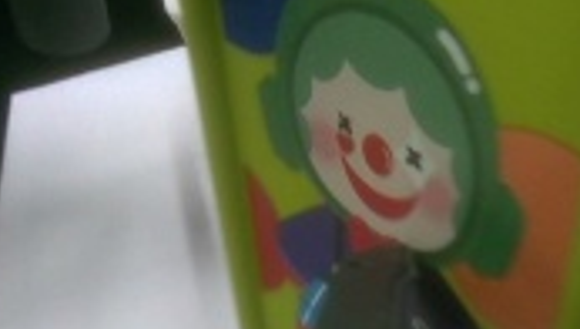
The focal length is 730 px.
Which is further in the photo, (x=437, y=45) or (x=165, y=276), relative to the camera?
(x=165, y=276)

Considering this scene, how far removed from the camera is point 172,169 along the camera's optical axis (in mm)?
383

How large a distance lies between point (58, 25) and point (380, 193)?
0.143 meters

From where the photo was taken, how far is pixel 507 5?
8.6cm

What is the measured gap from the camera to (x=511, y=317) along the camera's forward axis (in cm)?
10.0

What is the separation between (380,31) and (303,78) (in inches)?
0.79

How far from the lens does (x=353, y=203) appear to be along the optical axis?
12.1 cm

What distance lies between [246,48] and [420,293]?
54 mm

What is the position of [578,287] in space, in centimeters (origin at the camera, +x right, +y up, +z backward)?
(3.2, -1.3, -7.5)

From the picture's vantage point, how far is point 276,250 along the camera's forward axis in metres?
0.142

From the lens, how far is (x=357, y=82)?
0.363 ft

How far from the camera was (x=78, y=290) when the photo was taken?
32.2 centimetres

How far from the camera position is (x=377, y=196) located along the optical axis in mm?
110

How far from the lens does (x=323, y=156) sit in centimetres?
12.3

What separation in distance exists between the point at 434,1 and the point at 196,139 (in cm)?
31.5

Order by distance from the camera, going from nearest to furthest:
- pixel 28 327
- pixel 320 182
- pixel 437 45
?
pixel 437 45 → pixel 320 182 → pixel 28 327

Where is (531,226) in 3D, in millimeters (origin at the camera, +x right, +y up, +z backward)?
(30, -7, -86)

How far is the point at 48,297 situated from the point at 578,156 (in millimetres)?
280

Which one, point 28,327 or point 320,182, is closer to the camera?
point 320,182

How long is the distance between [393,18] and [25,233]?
1.006 feet

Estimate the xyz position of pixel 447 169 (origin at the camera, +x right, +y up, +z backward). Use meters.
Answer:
(0.022, -0.001, -0.102)

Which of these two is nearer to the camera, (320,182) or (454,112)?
(454,112)

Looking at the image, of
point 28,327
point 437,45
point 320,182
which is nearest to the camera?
point 437,45
